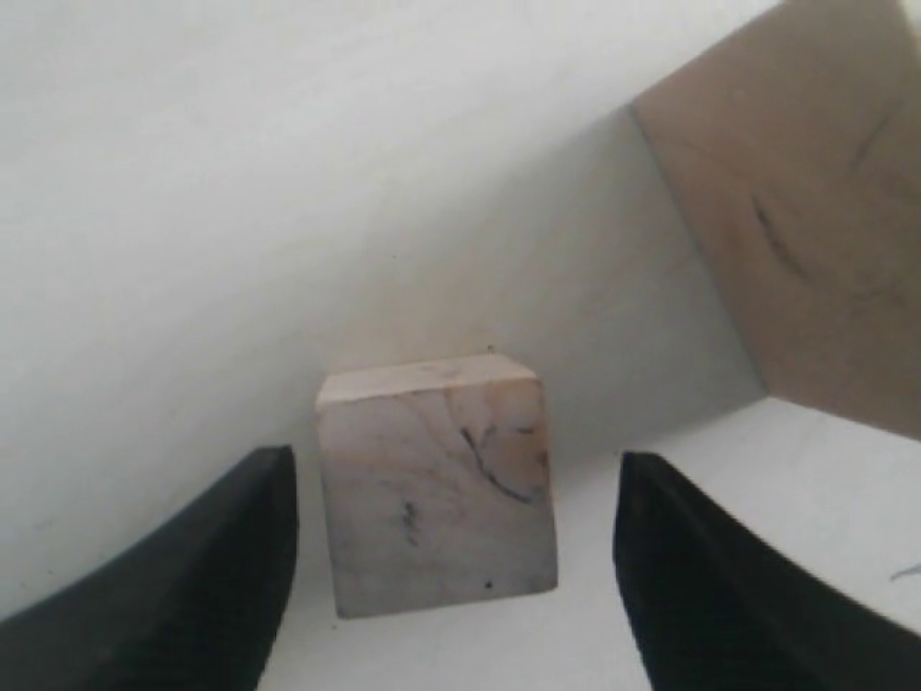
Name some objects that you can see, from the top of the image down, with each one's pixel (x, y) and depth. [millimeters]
brown wooden block: [790, 148], 119 mm
wooden cube: [436, 481], 124 mm

